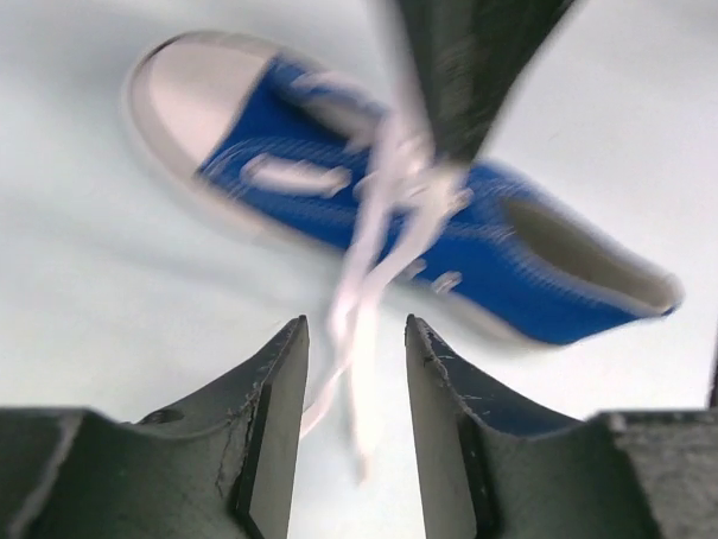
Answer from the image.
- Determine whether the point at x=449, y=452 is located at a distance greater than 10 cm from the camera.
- no
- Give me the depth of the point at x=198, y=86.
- 20.2 cm
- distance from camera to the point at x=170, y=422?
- 7.1 cm
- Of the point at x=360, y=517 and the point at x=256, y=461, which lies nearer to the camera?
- the point at x=256, y=461
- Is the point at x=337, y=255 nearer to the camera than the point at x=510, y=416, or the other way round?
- the point at x=510, y=416
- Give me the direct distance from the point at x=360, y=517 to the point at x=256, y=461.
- 17.5 cm
